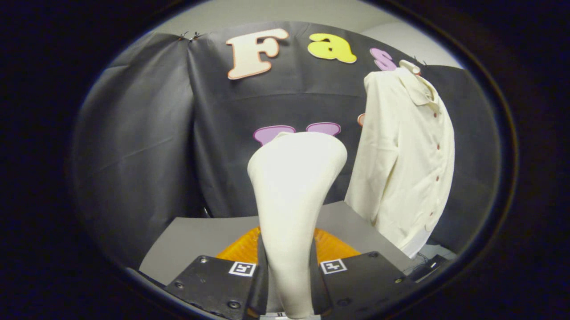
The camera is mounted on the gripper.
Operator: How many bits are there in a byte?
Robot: Eight
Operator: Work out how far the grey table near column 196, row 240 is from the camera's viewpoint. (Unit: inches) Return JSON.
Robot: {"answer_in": 9.0}
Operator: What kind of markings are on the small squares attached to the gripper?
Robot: Black-and-white blocky patterns
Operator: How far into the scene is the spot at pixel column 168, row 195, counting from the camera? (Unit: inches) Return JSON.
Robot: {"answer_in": 12.5}
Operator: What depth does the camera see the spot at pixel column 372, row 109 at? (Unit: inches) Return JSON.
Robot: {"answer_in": 8.8}
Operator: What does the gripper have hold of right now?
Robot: A smooth white object with a wide, rounded top
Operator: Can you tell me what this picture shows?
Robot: A gripper holds a smooth white object in front of a black fabric backdrop with colourful letters and a hanging cream-coloured garment.
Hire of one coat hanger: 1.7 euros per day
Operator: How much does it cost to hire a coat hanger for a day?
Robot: 1.7 euros
